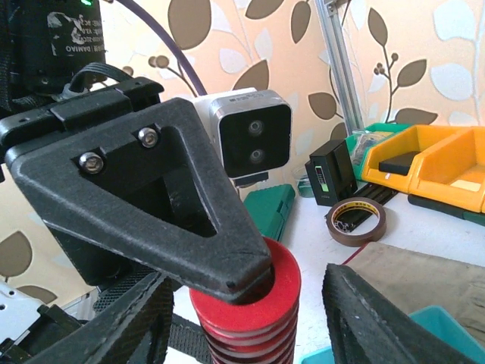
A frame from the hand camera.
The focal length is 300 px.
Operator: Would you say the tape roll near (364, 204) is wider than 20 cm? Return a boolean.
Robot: false
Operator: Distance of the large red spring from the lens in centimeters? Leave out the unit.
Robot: 7.0
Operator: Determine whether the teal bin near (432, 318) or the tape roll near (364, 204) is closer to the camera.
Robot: teal bin
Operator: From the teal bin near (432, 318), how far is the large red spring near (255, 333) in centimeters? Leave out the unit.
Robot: 28.7
